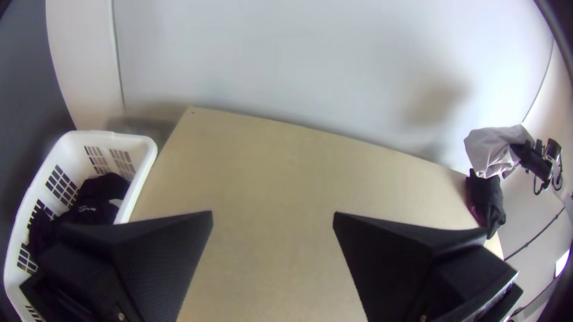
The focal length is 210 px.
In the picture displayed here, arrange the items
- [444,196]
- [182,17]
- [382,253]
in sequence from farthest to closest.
[444,196]
[182,17]
[382,253]

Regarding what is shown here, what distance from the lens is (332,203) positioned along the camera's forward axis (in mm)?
402

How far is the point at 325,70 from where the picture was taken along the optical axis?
524 mm

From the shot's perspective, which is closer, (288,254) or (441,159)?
(288,254)

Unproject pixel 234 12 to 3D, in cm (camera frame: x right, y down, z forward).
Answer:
(-9.7, -39.1, 41.6)

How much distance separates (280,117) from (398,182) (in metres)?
0.418

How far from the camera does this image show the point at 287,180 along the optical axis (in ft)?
1.380

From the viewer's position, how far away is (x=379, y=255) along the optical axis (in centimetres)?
6.4

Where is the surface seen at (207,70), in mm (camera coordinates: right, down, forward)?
(-195, -287, 553)

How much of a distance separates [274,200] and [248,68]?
0.386 metres

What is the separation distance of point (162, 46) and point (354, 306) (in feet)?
2.611

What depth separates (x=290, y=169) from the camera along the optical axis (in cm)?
44.0

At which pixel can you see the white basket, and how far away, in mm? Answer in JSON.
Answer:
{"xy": [110, 138], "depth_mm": 400}

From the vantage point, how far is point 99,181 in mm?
458

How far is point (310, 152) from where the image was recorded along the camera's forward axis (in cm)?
48.8

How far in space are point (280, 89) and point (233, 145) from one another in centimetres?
25.1

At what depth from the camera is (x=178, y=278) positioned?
6.9 centimetres

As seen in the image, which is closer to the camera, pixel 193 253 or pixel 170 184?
pixel 193 253
